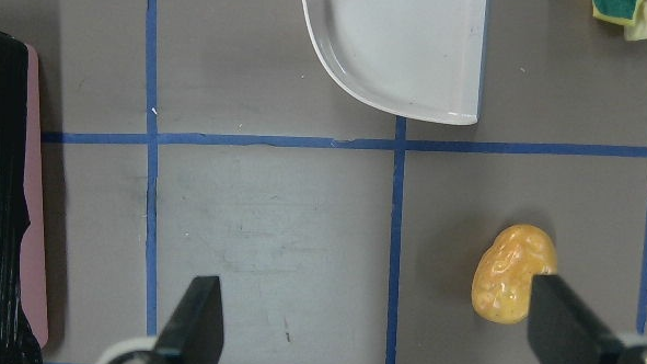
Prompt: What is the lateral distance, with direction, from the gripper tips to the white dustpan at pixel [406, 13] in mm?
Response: It comes to 43mm to the right.

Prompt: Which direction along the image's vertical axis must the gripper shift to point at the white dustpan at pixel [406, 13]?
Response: It has to go up to point at the white dustpan at pixel [406, 13].

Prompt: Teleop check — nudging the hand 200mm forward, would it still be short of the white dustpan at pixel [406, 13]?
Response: yes

